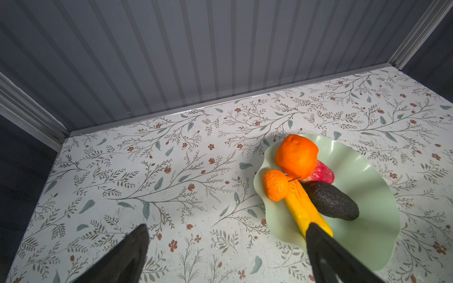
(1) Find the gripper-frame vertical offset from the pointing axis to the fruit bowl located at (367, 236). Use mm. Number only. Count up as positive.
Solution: -154
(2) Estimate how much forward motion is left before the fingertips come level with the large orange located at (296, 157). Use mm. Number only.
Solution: 170
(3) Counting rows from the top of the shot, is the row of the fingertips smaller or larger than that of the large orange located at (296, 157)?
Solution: larger
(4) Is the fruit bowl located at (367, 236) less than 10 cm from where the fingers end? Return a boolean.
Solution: false
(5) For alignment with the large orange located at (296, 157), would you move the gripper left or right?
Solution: right
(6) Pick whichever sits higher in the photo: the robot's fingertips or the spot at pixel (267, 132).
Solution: the spot at pixel (267, 132)
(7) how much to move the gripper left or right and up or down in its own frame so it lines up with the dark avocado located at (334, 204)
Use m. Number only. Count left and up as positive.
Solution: [-0.187, -0.126]
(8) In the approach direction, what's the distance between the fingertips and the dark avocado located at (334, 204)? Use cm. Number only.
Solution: 13.5
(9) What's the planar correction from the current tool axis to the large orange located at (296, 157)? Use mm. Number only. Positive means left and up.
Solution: [-123, -58]
